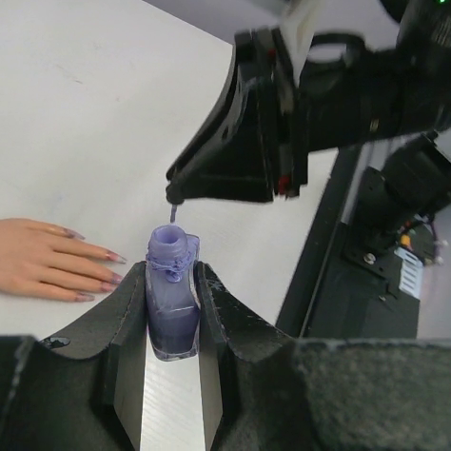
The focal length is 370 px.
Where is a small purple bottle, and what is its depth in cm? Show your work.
Location: (173, 307)
Edges: (172, 225), (172, 360)
Size in the image = 360 - 225 = 135 px
Physical size ≈ 4.7 cm
Distance from the camera = focal length * physical size / size in the image = 370 * 4.7 / 135 = 12.9 cm
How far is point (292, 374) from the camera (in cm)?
4.0
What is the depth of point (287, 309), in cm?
44.9
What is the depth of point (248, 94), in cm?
21.2
